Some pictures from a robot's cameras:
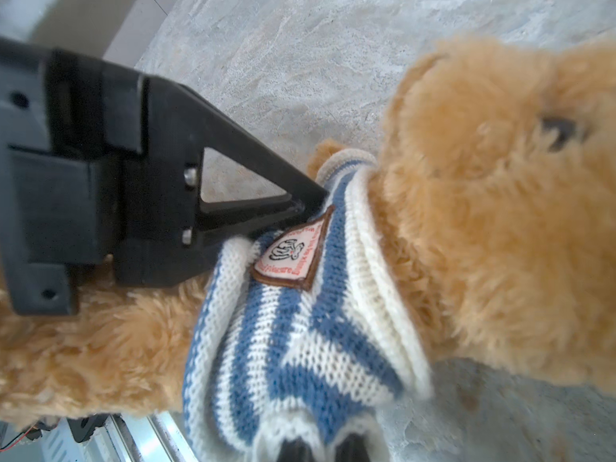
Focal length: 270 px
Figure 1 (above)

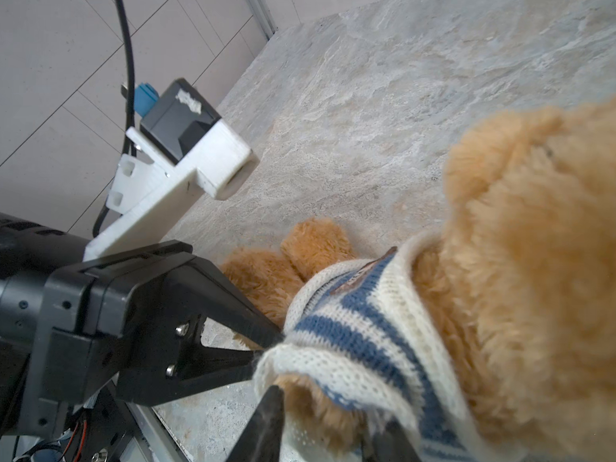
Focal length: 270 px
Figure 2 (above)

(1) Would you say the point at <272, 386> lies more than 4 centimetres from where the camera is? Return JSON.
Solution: {"estimate": true}
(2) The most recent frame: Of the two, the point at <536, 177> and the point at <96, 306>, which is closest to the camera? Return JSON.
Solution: {"estimate": "point at <536, 177>"}
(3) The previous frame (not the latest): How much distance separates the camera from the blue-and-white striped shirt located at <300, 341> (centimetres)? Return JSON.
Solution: {"estimate_cm": 7.6}
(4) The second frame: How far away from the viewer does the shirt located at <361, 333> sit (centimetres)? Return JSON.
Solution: {"estimate_cm": 8.3}
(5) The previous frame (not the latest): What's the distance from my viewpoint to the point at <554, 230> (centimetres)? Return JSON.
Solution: {"estimate_cm": 6.2}
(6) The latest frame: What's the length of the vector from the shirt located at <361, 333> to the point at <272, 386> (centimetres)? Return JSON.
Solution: {"estimate_cm": 3.3}
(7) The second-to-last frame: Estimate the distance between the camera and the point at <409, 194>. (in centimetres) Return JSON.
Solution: {"estimate_cm": 8.4}
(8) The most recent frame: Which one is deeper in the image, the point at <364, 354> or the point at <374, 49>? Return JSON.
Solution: {"estimate": "point at <374, 49>"}
